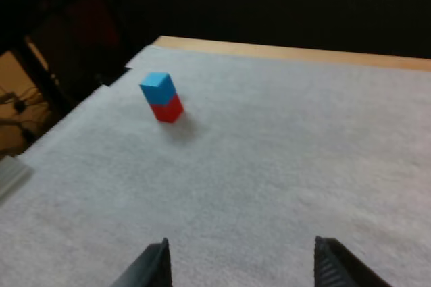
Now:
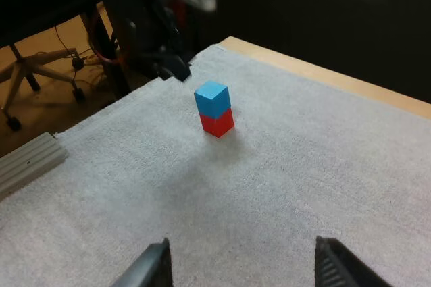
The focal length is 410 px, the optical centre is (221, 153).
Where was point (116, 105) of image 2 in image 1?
[68, 118]
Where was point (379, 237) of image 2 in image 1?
[327, 166]
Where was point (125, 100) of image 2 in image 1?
[76, 112]
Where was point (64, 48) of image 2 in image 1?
[3, 92]
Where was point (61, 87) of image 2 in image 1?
[8, 132]
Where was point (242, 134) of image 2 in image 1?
[192, 114]
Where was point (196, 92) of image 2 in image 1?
[141, 84]
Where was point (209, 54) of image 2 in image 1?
[146, 55]
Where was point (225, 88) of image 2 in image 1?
[168, 75]
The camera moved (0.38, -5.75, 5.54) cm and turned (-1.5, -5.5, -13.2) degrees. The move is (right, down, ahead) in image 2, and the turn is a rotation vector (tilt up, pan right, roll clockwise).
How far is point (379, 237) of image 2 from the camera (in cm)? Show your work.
Match in image 1: (327, 166)
Lens distortion: small
Without the rotation = (327, 166) rotated by (1.5, 5.5, 13.2) degrees = (365, 185)
Disparity in y = 185 - 237 = -52 px
Pixels from centre = 185 - 153 = 32 px
Depth = (focal length × move down - pixels from centre × move ahead) / disparity = (410 × (-5.75) - 32 × 5.54) / (-52) = (-2357.5 - 177.28) / (-52) = -2534.78 / (-52) = 48.7 cm
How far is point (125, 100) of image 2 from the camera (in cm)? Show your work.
Match in image 1: (76, 112)
Lens distortion: small
Without the rotation = (76, 112) rotated by (1.5, 5.5, 13.2) degrees = (132, 76)
Disparity in y = 76 - 100 = -24 px
Pixels from centre = 76 - 153 = -77 px
Depth = (focal length × move down - pixels from centre × move ahead) / disparity = (410 × (-5.75) - (-77) × 5.54) / (-24) = (-2357.5 - (-426.58)) / (-24) = -1930.92 / (-24) = 80.5 cm
